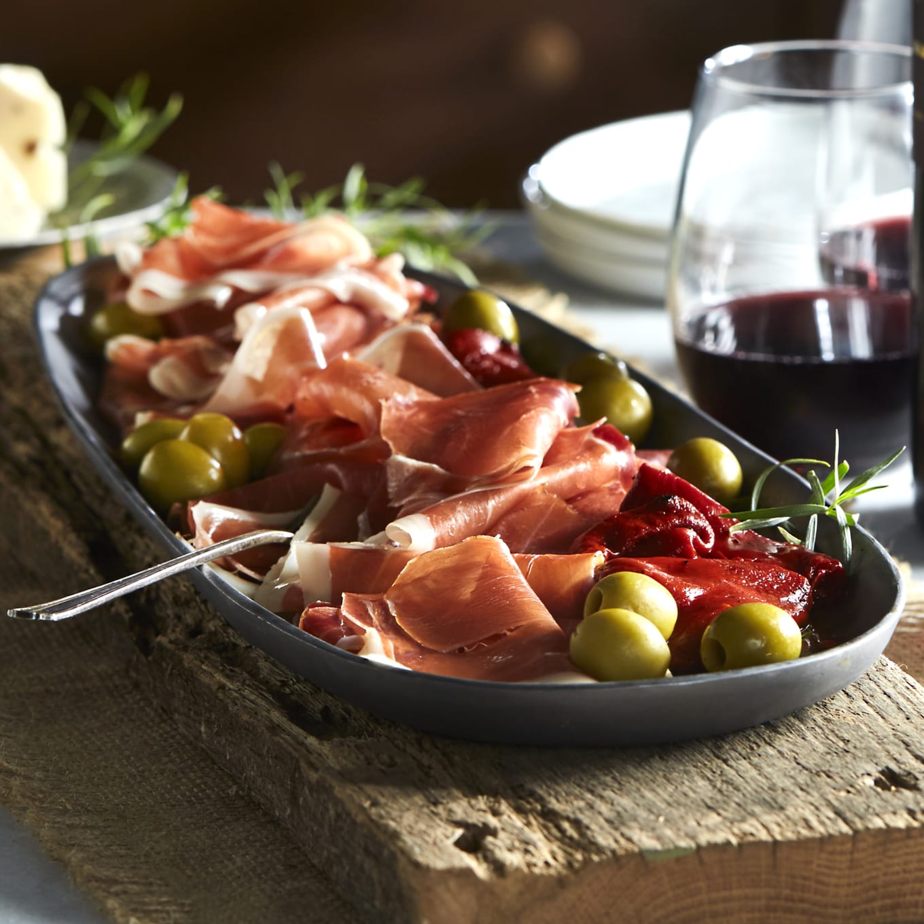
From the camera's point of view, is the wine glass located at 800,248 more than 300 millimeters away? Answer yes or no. yes
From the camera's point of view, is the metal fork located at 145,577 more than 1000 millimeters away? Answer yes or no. no
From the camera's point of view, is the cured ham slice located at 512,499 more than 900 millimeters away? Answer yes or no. no
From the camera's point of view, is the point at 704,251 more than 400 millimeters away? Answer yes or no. yes
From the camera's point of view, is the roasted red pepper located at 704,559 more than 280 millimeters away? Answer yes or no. yes
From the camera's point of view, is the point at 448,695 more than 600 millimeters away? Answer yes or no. no
